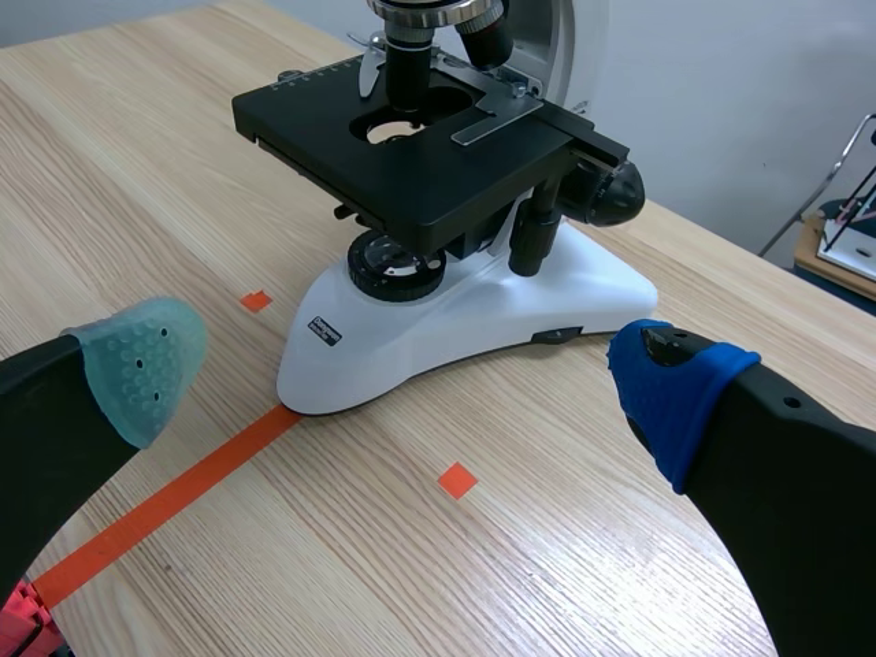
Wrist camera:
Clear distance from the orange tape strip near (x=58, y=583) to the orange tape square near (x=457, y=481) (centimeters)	10.4 centimetres
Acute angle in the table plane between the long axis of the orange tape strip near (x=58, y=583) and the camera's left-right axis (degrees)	48 deg
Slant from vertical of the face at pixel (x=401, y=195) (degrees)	88 deg
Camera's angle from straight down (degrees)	41 deg
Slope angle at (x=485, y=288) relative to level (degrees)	33 deg
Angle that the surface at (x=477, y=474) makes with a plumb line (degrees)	90 deg
